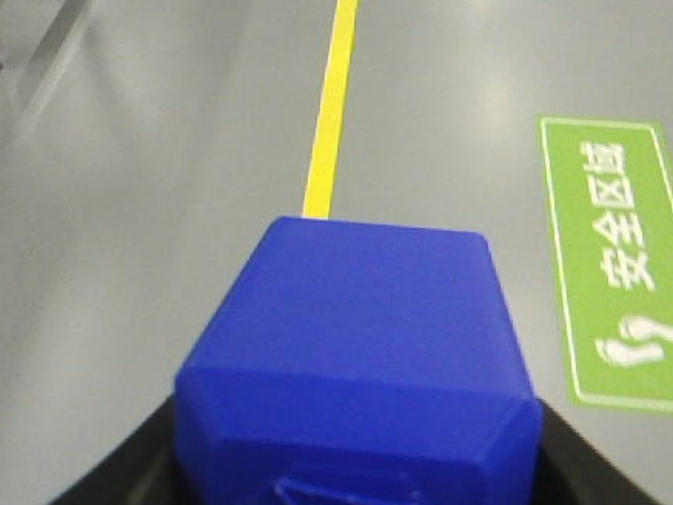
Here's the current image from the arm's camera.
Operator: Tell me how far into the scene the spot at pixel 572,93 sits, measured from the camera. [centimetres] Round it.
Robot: 192 cm
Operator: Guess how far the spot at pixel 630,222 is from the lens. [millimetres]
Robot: 1613 mm
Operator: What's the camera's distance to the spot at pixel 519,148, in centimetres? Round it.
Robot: 176 cm
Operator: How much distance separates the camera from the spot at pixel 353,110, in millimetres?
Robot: 1840 mm
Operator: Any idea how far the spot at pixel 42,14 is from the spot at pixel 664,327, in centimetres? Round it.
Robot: 172 cm
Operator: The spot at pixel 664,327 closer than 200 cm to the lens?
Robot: yes
